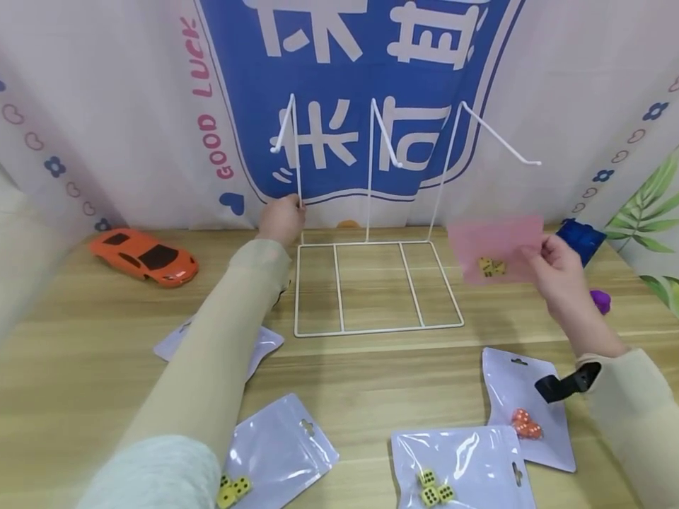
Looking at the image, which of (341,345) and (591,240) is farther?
(591,240)

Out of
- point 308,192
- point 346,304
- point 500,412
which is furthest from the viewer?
point 308,192

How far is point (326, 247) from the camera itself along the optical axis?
2.065 ft

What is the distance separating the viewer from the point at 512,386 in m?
0.425

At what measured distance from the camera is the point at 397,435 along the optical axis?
381 mm

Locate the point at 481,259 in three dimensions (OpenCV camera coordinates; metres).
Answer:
(0.186, 0.008, 0.432)

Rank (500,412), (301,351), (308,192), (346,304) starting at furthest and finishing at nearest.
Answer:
(308,192) > (346,304) > (301,351) > (500,412)

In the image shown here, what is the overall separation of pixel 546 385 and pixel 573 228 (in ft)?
1.438

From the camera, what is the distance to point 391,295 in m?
0.550

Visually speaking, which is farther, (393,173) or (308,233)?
(308,233)

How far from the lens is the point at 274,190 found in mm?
575

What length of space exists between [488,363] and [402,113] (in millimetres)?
411

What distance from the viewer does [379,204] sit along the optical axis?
632mm

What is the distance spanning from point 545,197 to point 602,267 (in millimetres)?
182

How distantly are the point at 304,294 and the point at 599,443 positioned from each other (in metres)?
0.439

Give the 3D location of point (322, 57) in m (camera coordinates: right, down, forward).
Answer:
(-0.020, -0.263, 0.415)

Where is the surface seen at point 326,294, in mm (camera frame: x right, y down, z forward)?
(-19, 71, 552)

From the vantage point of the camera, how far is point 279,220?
49.7cm

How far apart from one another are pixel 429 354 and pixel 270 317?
0.799 ft

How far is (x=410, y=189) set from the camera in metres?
0.602

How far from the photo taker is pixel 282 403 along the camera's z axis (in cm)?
42.2

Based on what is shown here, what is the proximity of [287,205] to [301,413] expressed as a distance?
1.027ft

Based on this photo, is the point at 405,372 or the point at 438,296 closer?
the point at 405,372
